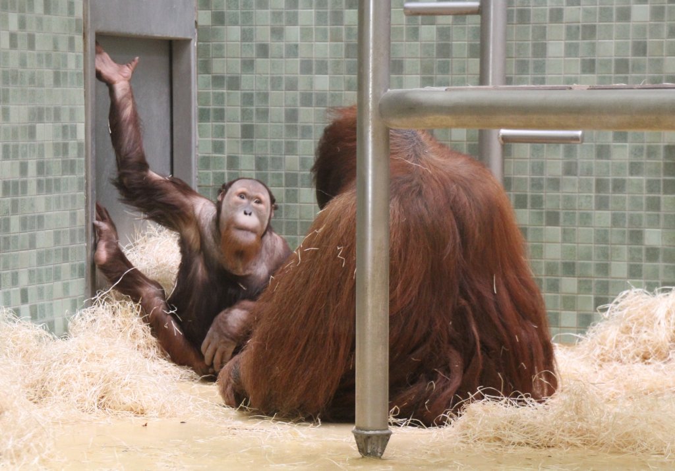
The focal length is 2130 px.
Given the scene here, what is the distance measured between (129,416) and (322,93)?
2660 millimetres

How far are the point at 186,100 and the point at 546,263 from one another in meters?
1.38

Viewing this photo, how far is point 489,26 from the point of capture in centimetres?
542

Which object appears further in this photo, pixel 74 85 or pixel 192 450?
pixel 74 85

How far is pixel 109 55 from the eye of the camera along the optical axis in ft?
21.9

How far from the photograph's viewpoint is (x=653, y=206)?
22.0 ft

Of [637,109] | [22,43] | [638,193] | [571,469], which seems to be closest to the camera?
[637,109]

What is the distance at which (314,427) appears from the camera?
450 cm

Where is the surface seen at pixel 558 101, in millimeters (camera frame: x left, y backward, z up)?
(-332, -3191, 201)

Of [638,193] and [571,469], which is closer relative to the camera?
[571,469]

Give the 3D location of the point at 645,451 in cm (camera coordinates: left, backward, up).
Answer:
(-58, -400, -41)

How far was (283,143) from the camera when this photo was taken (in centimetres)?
727

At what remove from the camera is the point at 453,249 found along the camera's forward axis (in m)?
4.67

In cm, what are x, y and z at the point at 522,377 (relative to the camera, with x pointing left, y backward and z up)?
(-42, -480, -32)

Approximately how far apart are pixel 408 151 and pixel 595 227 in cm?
199

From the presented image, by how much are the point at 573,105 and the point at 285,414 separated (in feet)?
5.54

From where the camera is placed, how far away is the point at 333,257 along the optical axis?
458 cm

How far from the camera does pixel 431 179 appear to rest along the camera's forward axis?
187 inches

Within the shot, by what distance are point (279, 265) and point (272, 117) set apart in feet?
4.22

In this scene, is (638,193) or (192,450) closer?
(192,450)

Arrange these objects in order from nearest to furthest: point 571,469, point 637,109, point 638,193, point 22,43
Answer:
1. point 637,109
2. point 571,469
3. point 22,43
4. point 638,193

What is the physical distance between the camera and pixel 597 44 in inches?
266

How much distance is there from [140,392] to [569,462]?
1355mm
